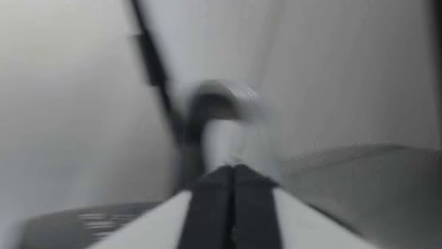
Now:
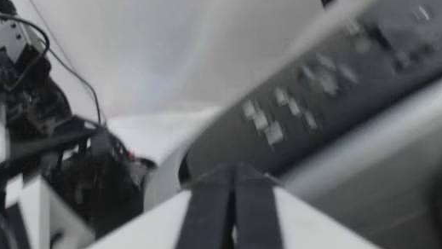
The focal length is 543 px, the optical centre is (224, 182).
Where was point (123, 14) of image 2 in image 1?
[3, 185]
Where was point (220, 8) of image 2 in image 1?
[98, 186]
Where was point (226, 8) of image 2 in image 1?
[104, 186]
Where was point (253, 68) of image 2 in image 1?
hidden
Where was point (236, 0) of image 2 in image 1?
[113, 179]
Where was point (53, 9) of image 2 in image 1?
out of view
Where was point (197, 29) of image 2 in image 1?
[75, 202]
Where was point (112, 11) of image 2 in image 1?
out of view
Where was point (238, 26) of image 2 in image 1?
[114, 202]
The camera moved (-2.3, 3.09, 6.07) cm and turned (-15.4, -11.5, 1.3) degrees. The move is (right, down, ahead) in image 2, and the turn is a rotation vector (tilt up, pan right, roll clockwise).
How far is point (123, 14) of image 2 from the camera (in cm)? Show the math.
Same point in image 1: (3, 185)
Lens distortion: small
Without the rotation = (3, 185) rotated by (15.4, 11.5, -1.3) degrees = (116, 43)
Disparity in y = 43 - 14 = 29 px
Pixels from centre = 43 - 182 = -139 px
Depth = (focal length × move down - pixels from centre × move ahead) / disparity = (543 × 3.09 - (-139) × 6.07) / 29 = (1677.87 - (-843.73)) / 29 = 2521.6 / 29 = 87.0 cm
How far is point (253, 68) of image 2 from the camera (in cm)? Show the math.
Same point in image 1: hidden, so can't triangulate
Depth by eye ≈ 87.5 cm
